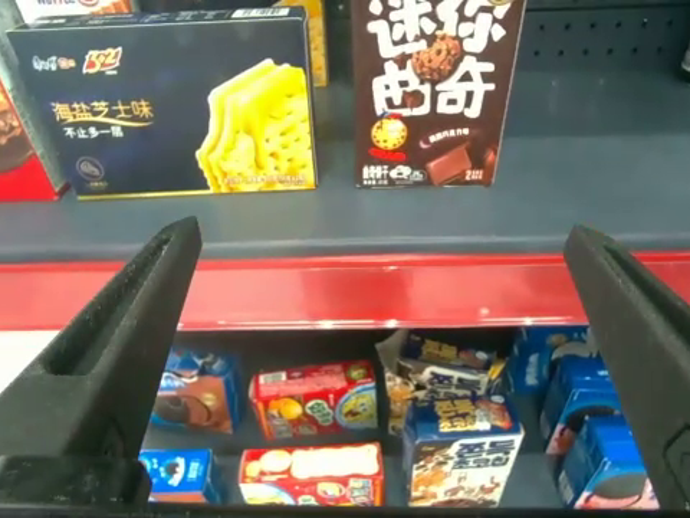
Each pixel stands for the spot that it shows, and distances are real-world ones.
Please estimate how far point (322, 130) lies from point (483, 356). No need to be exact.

31 cm.

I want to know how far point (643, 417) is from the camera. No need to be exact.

9 cm.

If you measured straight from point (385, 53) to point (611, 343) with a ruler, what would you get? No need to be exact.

21 cm.

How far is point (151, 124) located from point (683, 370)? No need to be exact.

29 cm.

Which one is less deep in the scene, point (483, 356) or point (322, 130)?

Point (322, 130).

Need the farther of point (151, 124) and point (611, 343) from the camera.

Point (151, 124).

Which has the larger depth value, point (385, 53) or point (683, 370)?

Point (385, 53).

